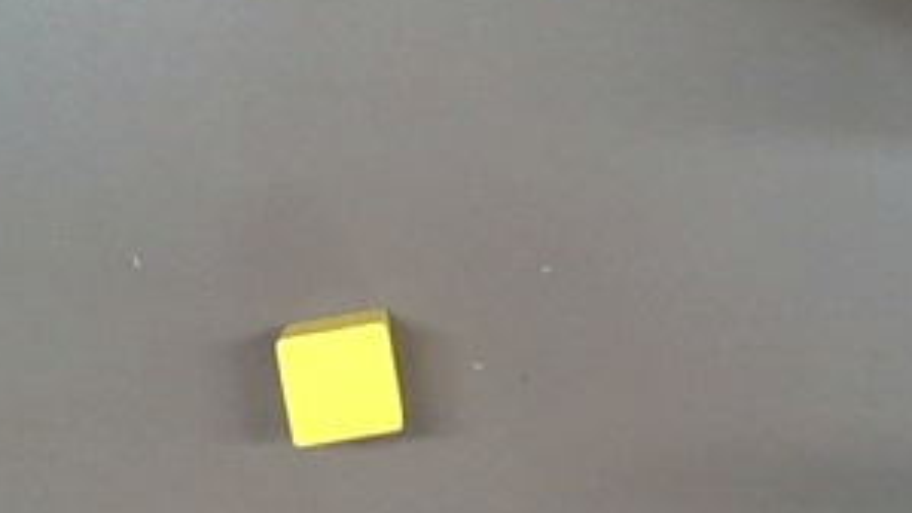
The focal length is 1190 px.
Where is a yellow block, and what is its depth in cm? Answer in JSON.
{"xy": [340, 364], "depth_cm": 51.5}
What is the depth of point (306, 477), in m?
0.573
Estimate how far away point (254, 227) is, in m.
0.545
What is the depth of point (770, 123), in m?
0.534
